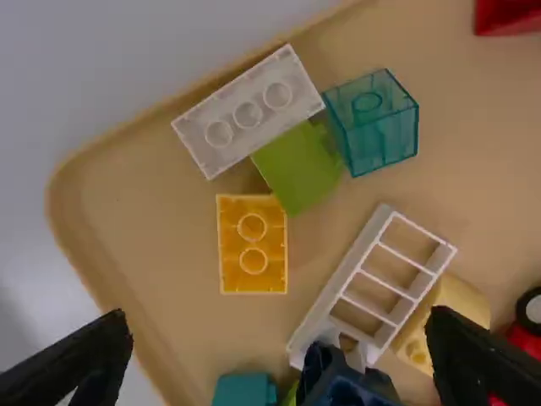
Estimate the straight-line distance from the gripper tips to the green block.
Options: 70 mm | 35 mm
70 mm
